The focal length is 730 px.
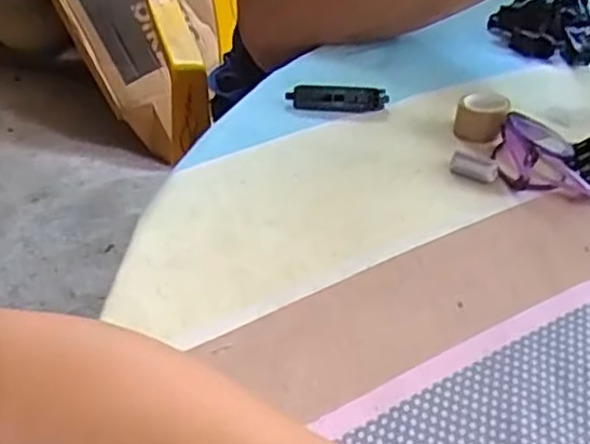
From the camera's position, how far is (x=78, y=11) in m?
2.042

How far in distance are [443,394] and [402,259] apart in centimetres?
9.8

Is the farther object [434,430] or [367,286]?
[367,286]

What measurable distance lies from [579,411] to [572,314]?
0.063m

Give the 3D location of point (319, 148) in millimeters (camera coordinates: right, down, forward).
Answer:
(17, -51, 506)

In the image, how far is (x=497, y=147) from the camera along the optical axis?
0.522 m

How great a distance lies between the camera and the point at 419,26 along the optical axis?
635mm

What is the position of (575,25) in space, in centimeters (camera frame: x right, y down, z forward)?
(25.2, -17.7, 66.2)

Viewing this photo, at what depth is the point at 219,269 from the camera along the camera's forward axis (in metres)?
0.410

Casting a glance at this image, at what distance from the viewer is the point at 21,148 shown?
1.998 m

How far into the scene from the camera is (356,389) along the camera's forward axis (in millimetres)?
347

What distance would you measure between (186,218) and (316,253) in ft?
0.277

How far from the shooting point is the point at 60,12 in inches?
82.12

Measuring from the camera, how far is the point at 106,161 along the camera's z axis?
76.42 inches

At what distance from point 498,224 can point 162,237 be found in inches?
8.19

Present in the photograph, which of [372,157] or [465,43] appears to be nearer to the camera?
[372,157]

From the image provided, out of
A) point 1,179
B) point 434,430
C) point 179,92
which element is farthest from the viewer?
point 1,179

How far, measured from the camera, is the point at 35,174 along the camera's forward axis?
1.923m

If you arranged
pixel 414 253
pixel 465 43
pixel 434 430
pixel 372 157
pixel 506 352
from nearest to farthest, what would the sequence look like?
pixel 434 430 → pixel 506 352 → pixel 414 253 → pixel 372 157 → pixel 465 43

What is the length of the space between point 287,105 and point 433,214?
159 mm

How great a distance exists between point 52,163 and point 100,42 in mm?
363

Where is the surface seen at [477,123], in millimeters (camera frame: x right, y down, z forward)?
(130, -70, 523)

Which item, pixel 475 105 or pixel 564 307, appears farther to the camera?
pixel 475 105
